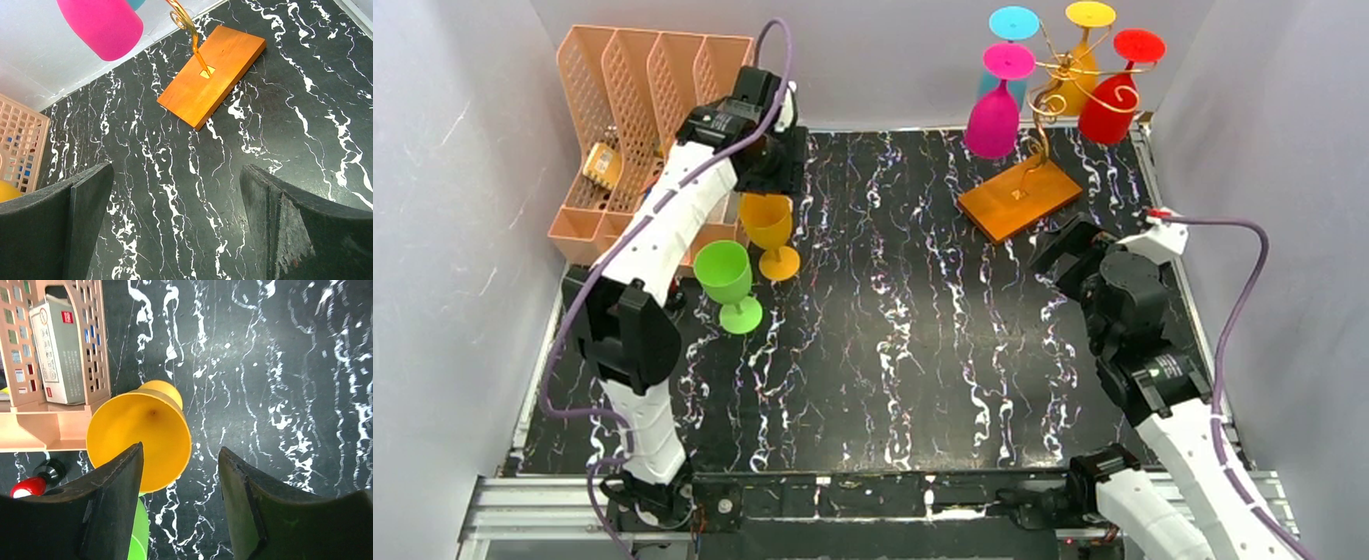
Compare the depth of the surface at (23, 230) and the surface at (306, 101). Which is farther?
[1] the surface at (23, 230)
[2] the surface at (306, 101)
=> [2] the surface at (306, 101)
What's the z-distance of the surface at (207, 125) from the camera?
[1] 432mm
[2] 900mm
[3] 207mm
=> [1] 432mm
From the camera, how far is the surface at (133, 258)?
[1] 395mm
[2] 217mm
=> [1] 395mm
